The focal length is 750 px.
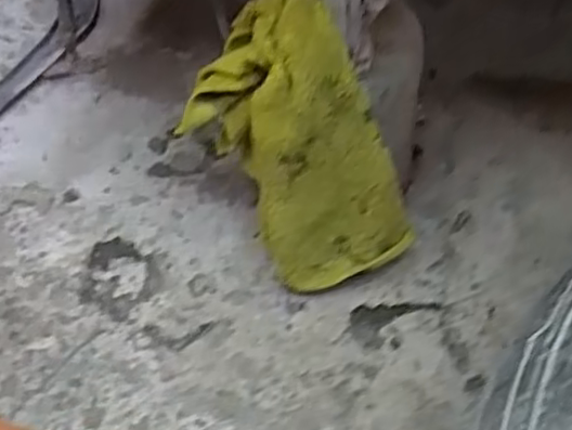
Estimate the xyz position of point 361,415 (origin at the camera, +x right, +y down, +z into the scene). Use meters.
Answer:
(0.062, 0.165, 0.616)

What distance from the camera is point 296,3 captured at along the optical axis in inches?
21.26

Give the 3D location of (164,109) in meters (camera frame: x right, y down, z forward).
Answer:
(-0.138, -0.119, 0.849)

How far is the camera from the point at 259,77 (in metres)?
0.57

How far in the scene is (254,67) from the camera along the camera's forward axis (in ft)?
1.85

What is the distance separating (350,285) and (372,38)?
22.9 centimetres

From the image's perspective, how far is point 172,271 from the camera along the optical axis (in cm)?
70.8

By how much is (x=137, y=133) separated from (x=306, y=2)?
34.3 cm

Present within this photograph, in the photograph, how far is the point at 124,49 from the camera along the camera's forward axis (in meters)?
0.91

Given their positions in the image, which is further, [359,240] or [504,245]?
[504,245]

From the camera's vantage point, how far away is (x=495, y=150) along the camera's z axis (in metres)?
0.80

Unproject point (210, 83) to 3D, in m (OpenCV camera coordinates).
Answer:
(-0.058, -0.101, 0.584)

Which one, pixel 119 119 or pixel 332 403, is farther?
pixel 119 119

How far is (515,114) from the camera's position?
0.83 m

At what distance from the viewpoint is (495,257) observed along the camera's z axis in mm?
716

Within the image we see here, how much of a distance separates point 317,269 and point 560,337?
0.31 m

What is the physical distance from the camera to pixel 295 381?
0.64 m

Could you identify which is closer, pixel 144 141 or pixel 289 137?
pixel 289 137

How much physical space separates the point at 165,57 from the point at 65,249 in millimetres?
286

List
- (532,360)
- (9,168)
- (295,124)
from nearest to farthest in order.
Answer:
(532,360), (295,124), (9,168)

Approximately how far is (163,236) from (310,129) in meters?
0.24

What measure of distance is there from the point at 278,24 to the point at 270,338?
0.904 feet

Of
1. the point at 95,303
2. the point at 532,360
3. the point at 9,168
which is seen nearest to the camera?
the point at 532,360
